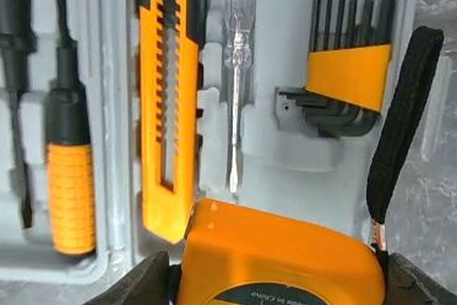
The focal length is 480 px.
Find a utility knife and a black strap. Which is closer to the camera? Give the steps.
Utility knife: at (167, 72), depth ≈ 20.7 cm
Black strap: at (403, 109), depth ≈ 11.7 cm
Depths: 11.7 < 20.7
Answer: black strap
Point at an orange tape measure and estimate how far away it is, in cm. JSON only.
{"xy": [275, 293], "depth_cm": 13.3}
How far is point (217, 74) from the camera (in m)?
0.210
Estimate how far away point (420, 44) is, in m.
0.109
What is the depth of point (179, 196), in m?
0.221
